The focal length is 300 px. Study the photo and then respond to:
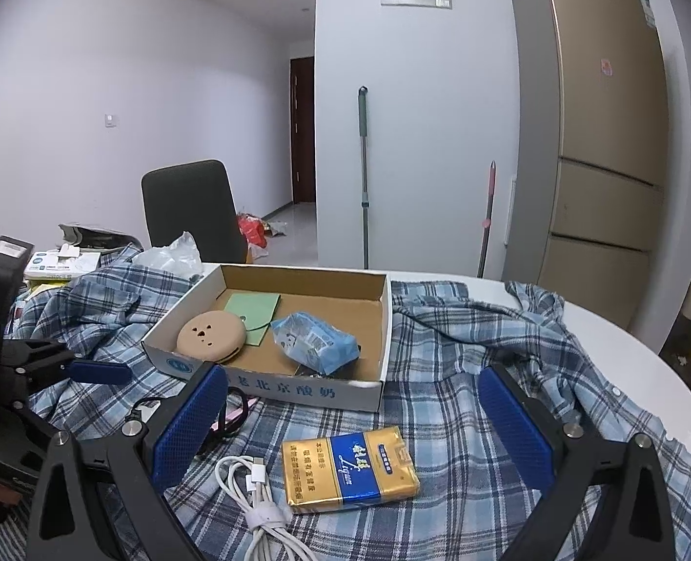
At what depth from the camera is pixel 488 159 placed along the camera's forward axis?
1.16 m

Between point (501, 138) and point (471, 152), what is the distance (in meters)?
0.17

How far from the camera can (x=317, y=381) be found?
224 millimetres

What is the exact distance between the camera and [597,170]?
0.65 metres

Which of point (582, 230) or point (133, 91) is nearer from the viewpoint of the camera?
point (582, 230)

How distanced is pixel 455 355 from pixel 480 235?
1191 millimetres

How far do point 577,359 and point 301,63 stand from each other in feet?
14.50

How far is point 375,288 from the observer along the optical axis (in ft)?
1.26

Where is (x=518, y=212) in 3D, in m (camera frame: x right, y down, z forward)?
(0.757, -0.297, 1.129)

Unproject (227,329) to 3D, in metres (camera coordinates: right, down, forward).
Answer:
(-0.131, 0.054, 0.310)

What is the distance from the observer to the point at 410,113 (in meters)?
1.17

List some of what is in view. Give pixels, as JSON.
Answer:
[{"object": "tall gold fridge", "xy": [605, 148]}, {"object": "white cable", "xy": [264, 518]}]

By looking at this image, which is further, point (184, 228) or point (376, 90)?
point (376, 90)

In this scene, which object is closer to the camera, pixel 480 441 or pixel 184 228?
pixel 480 441

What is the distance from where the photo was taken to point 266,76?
9.394 ft

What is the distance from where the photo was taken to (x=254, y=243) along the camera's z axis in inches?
98.08

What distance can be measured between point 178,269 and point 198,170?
2.280 ft

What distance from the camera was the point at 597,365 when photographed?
0.26m
